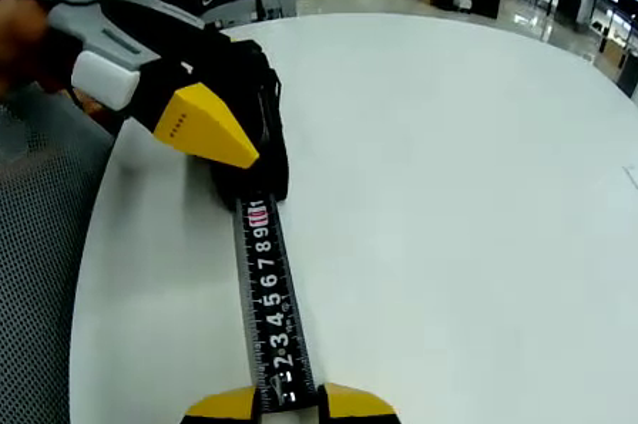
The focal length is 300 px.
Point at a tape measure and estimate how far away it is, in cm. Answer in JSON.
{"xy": [285, 384], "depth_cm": 11.1}
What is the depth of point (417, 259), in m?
0.16
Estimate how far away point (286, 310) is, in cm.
13.0
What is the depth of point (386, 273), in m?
0.15
